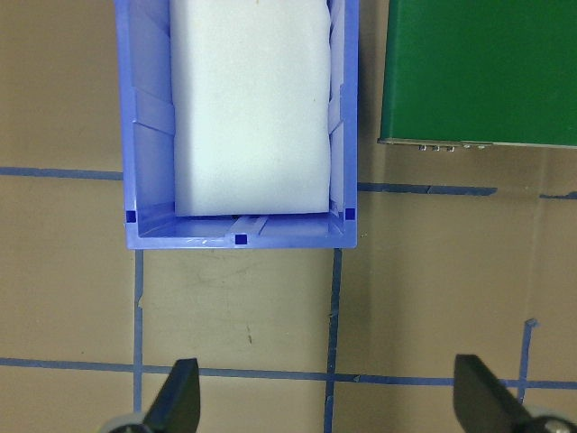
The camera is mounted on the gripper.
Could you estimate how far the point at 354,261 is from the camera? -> 50.0 centimeters
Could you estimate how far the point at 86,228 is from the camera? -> 50.0 centimeters
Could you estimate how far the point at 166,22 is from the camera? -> 43.8 centimeters
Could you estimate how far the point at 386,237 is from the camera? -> 49.7 centimeters
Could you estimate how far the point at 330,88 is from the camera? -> 45.2 centimeters
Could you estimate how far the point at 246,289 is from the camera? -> 50.4 centimeters
